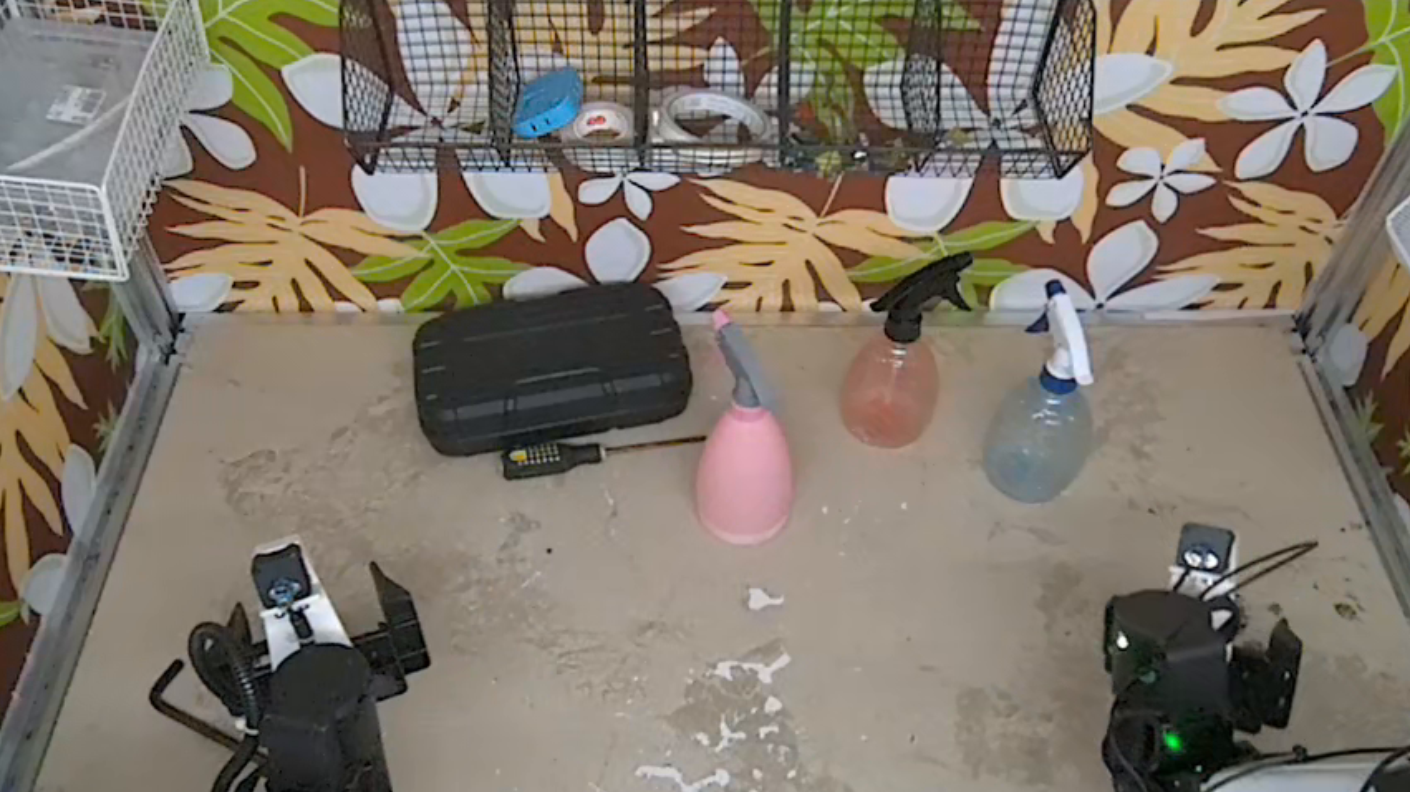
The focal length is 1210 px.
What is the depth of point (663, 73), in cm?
101.6
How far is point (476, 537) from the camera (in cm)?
107.3
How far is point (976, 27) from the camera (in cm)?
99.0
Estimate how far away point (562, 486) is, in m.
1.096
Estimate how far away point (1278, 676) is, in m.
0.840
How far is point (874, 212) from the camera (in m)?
1.173
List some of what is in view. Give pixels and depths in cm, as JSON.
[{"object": "blue white spray nozzle", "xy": [1064, 327], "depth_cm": 98.9}, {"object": "blue round item in basket", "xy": [545, 103], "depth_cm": 96.8}, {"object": "black yellow screwdriver", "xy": [519, 459], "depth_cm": 109.2}, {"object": "white tape roll in basket", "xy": [700, 115], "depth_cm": 100.2}, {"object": "black plastic case", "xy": [539, 367], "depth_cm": 111.8}]
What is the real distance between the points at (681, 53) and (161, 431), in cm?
59.6
